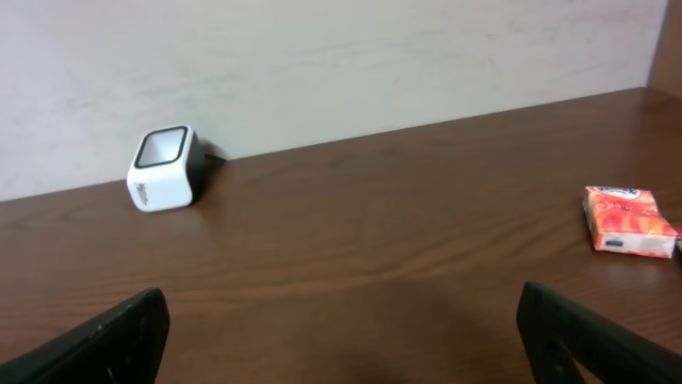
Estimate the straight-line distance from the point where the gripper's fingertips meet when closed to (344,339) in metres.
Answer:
0.205

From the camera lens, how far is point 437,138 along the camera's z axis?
56.3cm

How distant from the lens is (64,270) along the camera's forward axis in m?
0.432

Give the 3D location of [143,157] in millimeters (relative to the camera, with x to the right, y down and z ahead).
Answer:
(-290, -50, 513)

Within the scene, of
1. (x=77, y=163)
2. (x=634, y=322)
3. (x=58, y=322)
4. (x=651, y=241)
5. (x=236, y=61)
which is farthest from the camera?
(x=77, y=163)

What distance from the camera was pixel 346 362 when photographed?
0.864ft

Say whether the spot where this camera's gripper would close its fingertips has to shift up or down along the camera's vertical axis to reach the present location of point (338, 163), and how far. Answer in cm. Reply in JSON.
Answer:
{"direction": "up", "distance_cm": 7.7}

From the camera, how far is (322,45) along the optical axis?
53.2cm

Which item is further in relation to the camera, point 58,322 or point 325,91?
point 325,91

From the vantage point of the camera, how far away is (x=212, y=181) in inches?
22.60

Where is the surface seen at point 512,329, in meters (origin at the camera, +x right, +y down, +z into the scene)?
(0.133, 0.106, 0.263)

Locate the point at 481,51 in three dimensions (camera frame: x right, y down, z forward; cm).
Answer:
(22.9, -22.2, 55.0)

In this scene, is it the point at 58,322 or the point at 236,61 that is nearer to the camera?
the point at 58,322

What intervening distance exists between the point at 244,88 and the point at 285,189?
18.9cm

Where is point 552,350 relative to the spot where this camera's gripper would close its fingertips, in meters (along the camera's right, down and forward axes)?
(0.052, 0.004, -0.012)

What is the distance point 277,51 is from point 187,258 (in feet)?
1.092

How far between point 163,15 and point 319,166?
0.320m

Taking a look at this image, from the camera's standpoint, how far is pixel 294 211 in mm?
451

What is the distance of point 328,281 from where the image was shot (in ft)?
1.110

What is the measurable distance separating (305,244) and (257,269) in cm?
5.9

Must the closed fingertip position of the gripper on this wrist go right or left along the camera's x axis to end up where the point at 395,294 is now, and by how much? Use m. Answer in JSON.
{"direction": "right", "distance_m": 0.052}

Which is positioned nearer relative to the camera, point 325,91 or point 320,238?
point 320,238

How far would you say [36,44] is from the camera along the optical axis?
519mm

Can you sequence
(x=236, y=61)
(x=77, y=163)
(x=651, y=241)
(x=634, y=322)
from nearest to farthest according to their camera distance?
(x=634, y=322) → (x=651, y=241) → (x=236, y=61) → (x=77, y=163)

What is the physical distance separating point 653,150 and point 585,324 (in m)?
0.504

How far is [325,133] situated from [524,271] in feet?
1.299

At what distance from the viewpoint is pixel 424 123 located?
23.92 inches
